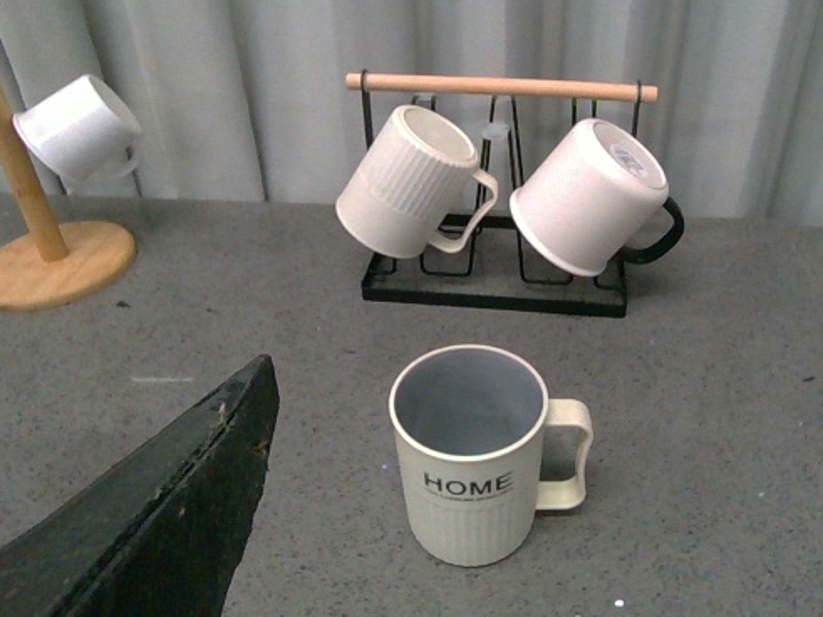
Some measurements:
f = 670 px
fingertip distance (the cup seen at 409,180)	39.9 centimetres.
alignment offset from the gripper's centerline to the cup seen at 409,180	6.4 centimetres to the left, 14.9 centimetres down.
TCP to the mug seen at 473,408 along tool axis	22.0 centimetres.
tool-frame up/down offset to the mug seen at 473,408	23.2 centimetres down.
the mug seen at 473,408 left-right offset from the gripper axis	1.5 centimetres to the left.
